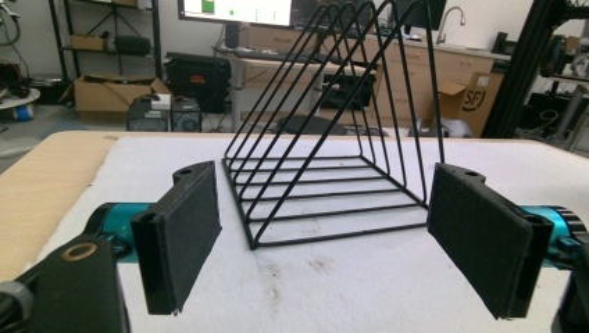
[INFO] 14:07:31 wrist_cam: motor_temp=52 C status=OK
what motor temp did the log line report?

It reported a motor temp of 52 C.

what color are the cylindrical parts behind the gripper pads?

They're teal with some black.

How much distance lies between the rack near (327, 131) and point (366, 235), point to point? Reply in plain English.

About 0.1 metres, straight-line.

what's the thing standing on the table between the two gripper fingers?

black wire rack

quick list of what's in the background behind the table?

cardboard boxes, shelving, drawers, a monitor, a faucet

